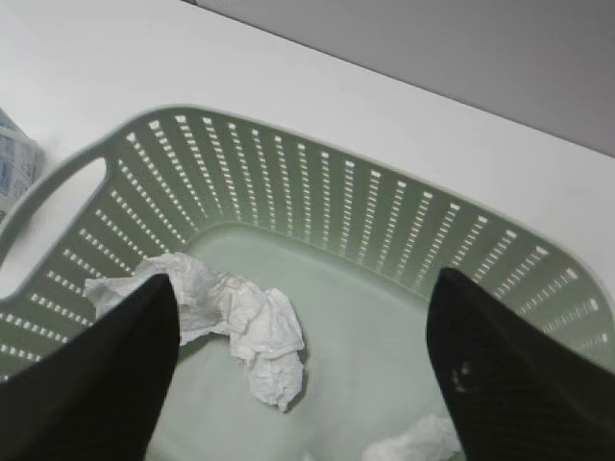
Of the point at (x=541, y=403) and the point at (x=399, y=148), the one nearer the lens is the point at (x=541, y=403).
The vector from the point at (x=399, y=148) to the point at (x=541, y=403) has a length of 22.9 centimeters.
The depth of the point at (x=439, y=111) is 30.3 centimeters.
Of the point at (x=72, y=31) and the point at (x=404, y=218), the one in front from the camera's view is the point at (x=404, y=218).
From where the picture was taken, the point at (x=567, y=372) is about 7.5 centimeters away.
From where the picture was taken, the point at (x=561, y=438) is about 6.5 centimeters away.
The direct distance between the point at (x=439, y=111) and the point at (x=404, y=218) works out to 12.6 centimeters.
